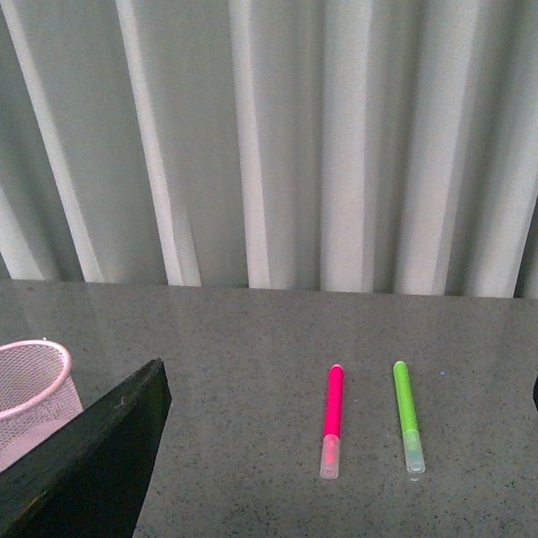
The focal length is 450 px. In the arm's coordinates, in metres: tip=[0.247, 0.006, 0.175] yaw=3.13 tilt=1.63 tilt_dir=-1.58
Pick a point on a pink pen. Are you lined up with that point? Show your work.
Pink pen: pixel (333, 417)
Where the gripper would land if lowered straight down: below the image
Gap right in the image ~ 0.009 m
Gap up in the image ~ 0.240 m
Image right, in the arm's axes = (cos(yaw), sin(yaw)) = (cos(3.13), sin(3.13)) = (-1.000, 0.012)
Image up, in the arm's axes = (-sin(yaw), cos(yaw)) = (-0.012, -1.000)
Move = gap right * image right + gap up * image up = 0.009 * (-1.000, 0.012) + 0.240 * (-0.012, -1.000) = (-0.012, -0.240) m
Goal = tip + move = (0.247, 0.006) + (-0.012, -0.240) = (0.235, -0.234) m
Length of the move = sqrt((-0.012)**2 + (-0.240)**2) = 0.240 m
Lined up (within 0.02 m)? 0.240 >= 0.02, so no
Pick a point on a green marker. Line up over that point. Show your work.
Green marker: pixel (407, 428)
Where the gripper would land if lowered straight down: below the image
Gap right in the image ~ 0.077 m
Gap up in the image ~ 0.229 m
Image right, in the arm's axes = (cos(yaw), sin(yaw)) = (cos(3.13), sin(3.13)) = (-1.000, 0.012)
Image up, in the arm's axes = (-sin(yaw), cos(yaw)) = (-0.012, -1.000)
Move = gap right * image right + gap up * image up = 0.077 * (-1.000, 0.012) + 0.229 * (-0.012, -1.000) = (-0.080, -0.228) m
Goal = tip + move = (0.247, 0.006) + (-0.080, -0.228) = (0.167, -0.222) m
Length of the move = sqrt((-0.080)**2 + (-0.228)**2) = 0.242 m
Lined up before moving (within 0.02 m)? 0.242 >= 0.02, so no
